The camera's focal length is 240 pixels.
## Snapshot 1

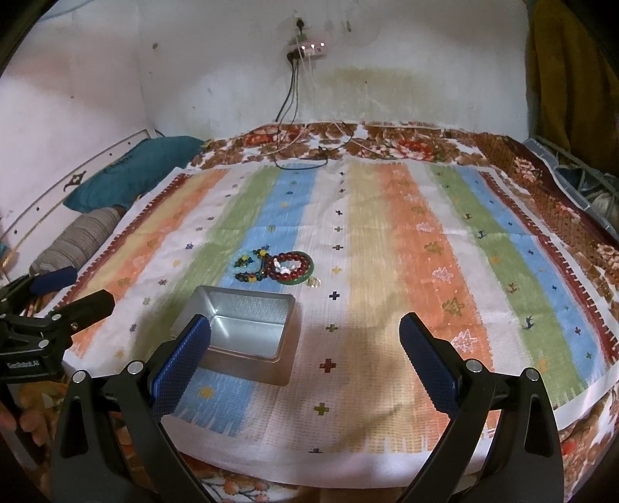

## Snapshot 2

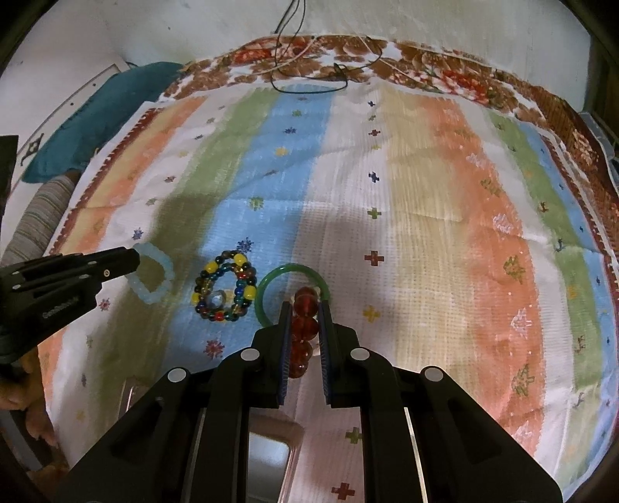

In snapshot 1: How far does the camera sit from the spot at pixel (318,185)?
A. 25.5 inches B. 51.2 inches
A.

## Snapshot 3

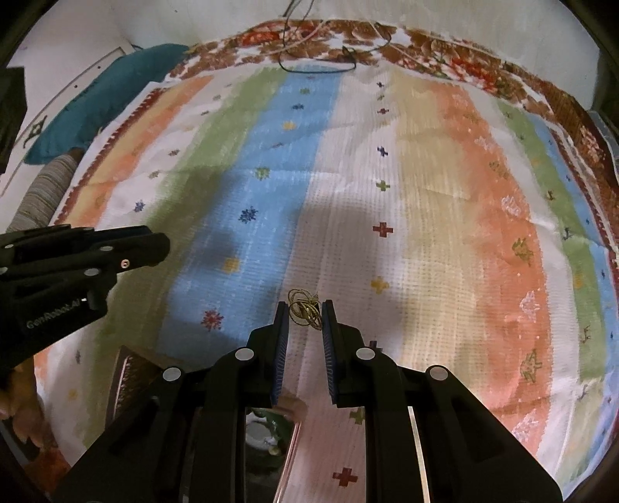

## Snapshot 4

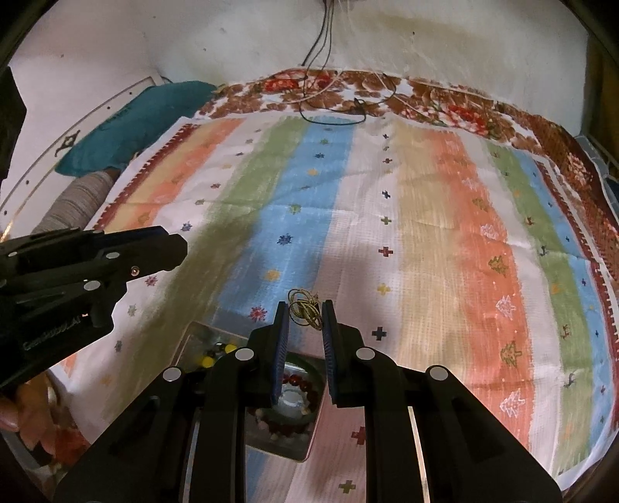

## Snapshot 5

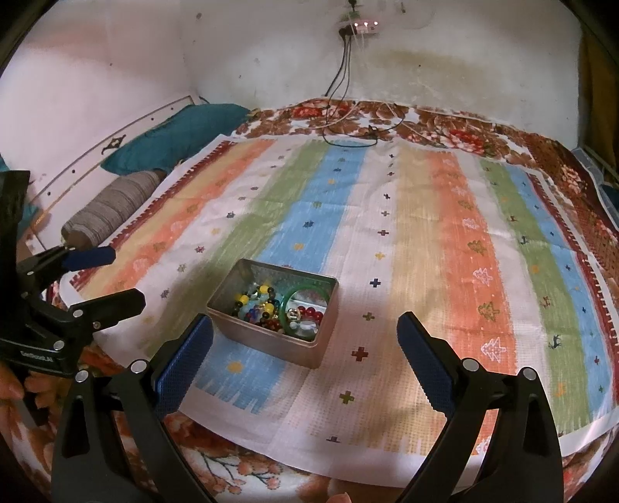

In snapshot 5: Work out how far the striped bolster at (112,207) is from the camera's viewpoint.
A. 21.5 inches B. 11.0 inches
A.

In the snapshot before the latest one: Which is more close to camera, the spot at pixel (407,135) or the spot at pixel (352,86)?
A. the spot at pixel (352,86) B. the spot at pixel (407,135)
B.

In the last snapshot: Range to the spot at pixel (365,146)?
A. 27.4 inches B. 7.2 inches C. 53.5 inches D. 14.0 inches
A.

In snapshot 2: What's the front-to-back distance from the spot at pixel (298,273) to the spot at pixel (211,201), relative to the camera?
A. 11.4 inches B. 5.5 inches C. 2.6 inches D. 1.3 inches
C.

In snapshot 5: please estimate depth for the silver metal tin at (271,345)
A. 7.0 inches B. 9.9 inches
B.

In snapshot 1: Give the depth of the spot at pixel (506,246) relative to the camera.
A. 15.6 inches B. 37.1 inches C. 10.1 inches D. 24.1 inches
A.

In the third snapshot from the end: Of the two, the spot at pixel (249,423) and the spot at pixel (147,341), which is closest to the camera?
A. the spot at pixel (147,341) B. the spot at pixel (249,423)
B.

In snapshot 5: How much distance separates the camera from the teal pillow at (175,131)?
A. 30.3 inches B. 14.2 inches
A.

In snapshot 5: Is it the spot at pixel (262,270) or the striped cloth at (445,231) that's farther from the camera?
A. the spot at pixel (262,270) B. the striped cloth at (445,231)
B.

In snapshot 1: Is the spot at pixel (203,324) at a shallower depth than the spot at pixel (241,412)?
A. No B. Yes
B.

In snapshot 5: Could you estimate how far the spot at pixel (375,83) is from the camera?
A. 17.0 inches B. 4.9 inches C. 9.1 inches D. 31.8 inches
D.

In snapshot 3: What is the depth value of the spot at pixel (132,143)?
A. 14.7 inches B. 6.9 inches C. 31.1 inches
A.

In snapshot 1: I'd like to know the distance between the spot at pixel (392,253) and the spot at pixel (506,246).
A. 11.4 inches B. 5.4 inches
A.

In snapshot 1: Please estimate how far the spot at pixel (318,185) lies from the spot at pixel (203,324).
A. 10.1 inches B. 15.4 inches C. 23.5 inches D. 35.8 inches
C.

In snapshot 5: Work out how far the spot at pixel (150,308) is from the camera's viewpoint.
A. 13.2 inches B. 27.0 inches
A.

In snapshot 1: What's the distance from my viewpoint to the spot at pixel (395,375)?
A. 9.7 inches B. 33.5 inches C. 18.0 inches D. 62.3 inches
A.

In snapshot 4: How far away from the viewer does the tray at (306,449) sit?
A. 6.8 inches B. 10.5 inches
A.

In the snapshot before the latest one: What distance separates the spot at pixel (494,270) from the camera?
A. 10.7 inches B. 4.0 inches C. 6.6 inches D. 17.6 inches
A.

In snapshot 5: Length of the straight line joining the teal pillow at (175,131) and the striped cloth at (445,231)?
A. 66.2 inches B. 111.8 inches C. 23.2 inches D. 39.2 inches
D.

